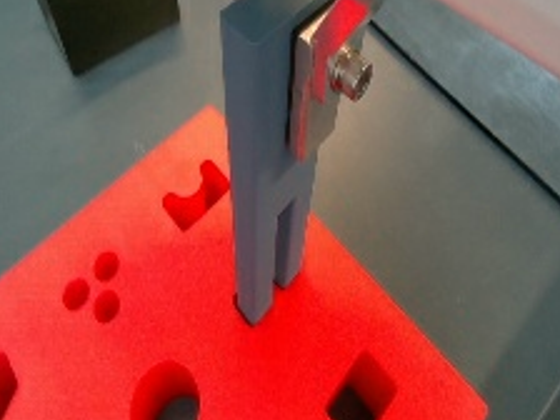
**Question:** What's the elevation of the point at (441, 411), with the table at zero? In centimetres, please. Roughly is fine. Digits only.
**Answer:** 5

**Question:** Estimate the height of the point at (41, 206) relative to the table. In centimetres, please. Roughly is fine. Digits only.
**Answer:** 0

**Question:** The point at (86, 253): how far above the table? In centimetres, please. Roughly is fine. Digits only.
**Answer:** 5

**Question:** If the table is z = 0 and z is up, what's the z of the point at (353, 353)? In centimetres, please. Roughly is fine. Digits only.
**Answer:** 5

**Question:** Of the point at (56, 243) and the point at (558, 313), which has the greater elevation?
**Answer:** point at (56, 243)

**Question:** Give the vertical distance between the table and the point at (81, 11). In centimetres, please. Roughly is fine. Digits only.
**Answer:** 5

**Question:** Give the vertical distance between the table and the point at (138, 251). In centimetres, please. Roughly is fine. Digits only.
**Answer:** 5

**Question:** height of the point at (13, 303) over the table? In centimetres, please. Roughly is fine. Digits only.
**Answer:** 5

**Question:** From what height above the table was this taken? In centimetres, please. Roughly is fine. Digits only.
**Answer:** 26

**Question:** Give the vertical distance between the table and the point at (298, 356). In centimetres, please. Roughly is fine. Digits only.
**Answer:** 5

